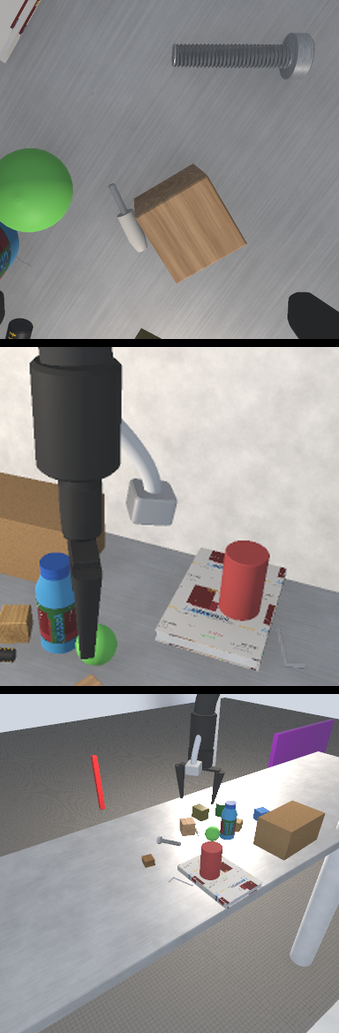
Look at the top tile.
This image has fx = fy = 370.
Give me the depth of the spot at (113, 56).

19.6 cm

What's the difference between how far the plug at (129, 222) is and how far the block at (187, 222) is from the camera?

2.7 cm

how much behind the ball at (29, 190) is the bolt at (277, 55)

2.8 cm

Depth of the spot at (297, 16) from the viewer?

20.4 cm

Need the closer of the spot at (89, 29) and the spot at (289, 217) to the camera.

the spot at (89, 29)

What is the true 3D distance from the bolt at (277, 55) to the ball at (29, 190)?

13.7 cm

